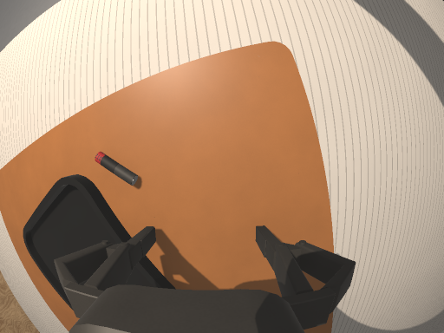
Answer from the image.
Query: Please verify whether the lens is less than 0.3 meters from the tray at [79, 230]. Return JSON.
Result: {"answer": true}
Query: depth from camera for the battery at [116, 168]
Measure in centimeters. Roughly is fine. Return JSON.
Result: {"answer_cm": 15}
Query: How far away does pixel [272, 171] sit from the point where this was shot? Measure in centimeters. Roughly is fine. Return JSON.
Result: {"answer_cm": 16}
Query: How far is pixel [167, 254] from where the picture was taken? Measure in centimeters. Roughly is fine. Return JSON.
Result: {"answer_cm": 17}
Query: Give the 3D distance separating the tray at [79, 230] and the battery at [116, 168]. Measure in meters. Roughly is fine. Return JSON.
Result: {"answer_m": 0.10}
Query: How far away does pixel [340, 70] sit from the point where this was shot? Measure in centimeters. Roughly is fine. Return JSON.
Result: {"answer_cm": 14}
